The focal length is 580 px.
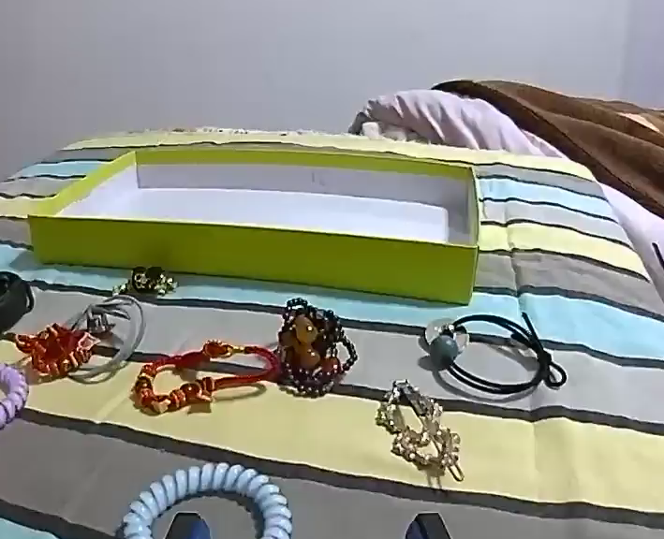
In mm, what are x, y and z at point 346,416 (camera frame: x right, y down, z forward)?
(6, 59, 225)

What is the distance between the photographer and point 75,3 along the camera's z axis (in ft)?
4.02

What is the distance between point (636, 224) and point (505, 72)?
49.74 inches

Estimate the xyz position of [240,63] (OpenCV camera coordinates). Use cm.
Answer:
(-22.8, -54.4, 142.2)

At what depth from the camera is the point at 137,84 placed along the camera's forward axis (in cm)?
136.6

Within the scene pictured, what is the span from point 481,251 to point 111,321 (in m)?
0.23

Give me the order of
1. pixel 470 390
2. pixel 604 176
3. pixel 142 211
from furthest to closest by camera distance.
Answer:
1. pixel 604 176
2. pixel 142 211
3. pixel 470 390

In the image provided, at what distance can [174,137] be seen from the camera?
0.62 meters

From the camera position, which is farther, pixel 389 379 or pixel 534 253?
pixel 534 253

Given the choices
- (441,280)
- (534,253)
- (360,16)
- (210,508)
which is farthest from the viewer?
(360,16)

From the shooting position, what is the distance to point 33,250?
347 mm

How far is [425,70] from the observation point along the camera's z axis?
5.151 feet

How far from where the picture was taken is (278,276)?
0.32m

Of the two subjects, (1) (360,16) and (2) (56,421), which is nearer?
(2) (56,421)

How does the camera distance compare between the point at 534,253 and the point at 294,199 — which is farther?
the point at 294,199

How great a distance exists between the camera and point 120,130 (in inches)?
55.11

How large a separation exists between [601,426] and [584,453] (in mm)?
20

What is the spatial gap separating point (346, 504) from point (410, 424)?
50 millimetres

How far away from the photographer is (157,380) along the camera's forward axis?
0.24 m

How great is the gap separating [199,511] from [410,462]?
3.11 inches

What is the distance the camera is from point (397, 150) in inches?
22.15

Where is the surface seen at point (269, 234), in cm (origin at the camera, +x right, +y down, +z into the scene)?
(-3.3, -1.9, 30.8)

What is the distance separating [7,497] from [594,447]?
9.02 inches
